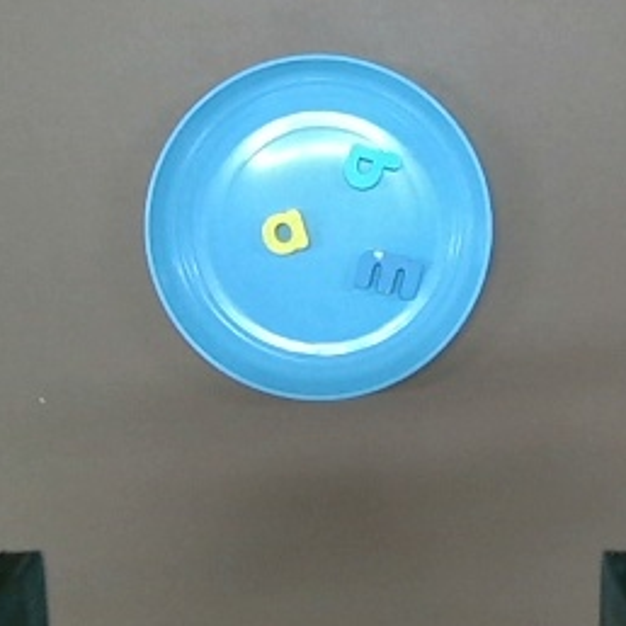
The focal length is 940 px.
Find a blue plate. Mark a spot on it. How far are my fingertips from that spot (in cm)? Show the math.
Where the fingertips would meet: pixel (327, 572), depth ≈ 16.4 cm
Blue plate: pixel (209, 314), depth ≈ 54.8 cm
Forward = object depth - fingertip depth = 54.8 - 16.4 = 38.4 cm
Right of the fingertips ≈ -9.2 cm
Down from the fingertips ≈ -0.6 cm
Total distance = √(forward² + right² + down²) = √(38.4² + (-9.2)² + (-0.6)²) = 39.5 cm
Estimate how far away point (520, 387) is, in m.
0.564
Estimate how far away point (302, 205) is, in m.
0.551
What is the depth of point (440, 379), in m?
0.564
